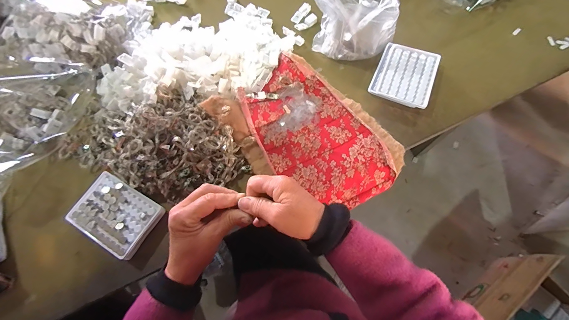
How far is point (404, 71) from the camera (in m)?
0.493
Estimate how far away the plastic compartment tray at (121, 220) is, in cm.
41.8
